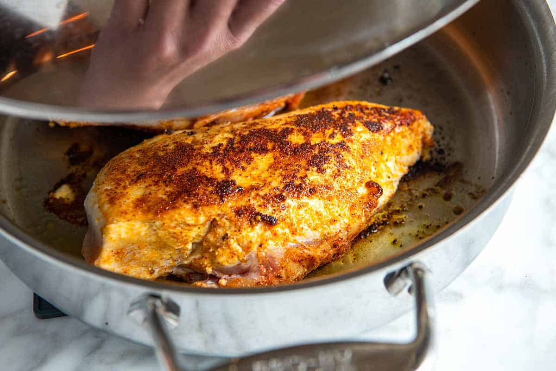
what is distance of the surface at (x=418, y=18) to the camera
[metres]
about 0.367m
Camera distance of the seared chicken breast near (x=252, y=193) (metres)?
about 0.422m
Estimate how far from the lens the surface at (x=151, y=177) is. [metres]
about 0.428m
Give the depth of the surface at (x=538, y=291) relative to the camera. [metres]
about 0.466m
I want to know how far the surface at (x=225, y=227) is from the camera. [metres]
about 0.418m
